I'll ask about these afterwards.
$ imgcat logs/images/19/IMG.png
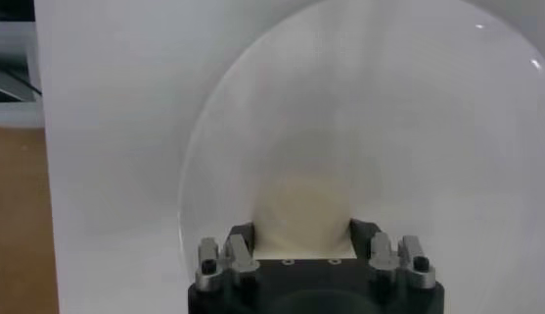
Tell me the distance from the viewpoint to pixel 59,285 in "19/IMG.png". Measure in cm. 25.0
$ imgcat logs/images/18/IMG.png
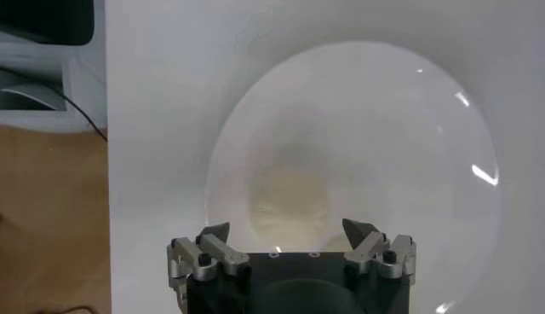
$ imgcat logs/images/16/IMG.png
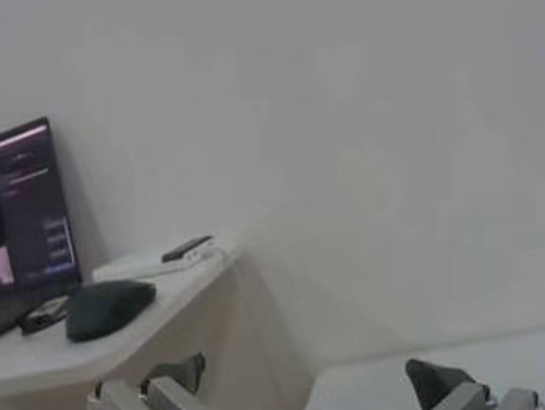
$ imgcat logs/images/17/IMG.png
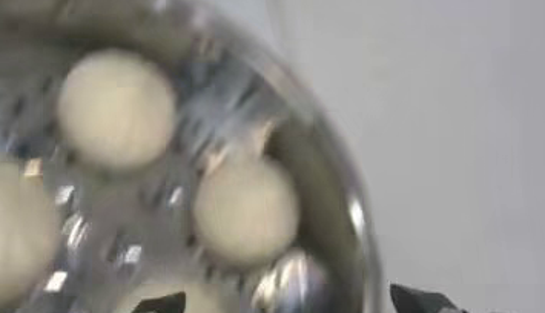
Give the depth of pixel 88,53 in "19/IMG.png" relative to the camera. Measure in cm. 23.8
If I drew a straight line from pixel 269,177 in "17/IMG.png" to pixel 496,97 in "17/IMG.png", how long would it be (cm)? 27.5
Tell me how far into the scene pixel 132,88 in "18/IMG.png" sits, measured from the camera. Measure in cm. 27.6
